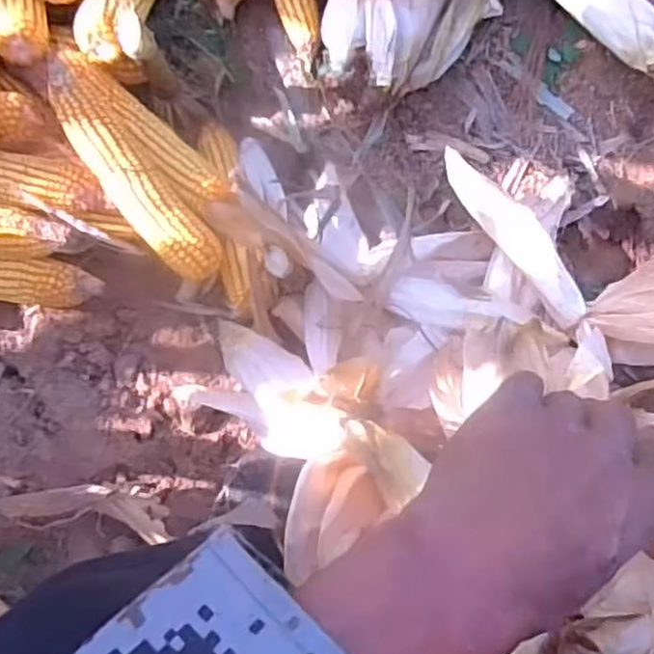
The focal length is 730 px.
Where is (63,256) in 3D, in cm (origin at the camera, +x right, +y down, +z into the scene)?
(-27.0, -7.2, 80.6)

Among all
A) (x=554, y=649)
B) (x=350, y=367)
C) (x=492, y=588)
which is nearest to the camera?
(x=492, y=588)

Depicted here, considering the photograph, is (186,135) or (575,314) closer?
(575,314)

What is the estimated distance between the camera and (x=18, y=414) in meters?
0.81

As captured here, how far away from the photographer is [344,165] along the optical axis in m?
0.83

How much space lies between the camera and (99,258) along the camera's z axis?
831 mm

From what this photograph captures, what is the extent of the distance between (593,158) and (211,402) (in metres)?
0.50

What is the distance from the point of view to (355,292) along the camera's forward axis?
738mm

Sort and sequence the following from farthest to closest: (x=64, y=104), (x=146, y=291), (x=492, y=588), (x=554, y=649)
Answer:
(x=146, y=291)
(x=64, y=104)
(x=554, y=649)
(x=492, y=588)

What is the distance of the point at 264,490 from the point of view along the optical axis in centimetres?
74.5

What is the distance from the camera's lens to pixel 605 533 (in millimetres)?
268

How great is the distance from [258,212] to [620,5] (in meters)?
0.44

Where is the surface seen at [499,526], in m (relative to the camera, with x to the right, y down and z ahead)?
(0.062, 0.071, 0.251)

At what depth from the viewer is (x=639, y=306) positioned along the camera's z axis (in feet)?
2.08

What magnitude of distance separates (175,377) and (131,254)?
0.14 m

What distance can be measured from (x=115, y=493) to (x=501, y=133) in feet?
1.85

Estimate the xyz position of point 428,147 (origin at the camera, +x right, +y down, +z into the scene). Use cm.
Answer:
(11.8, -20.2, 82.3)

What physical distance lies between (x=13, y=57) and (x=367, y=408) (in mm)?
509

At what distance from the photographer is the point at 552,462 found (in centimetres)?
27.9

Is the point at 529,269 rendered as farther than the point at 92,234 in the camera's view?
No

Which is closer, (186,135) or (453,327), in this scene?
(453,327)

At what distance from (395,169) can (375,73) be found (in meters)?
0.11

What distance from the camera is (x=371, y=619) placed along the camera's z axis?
234mm
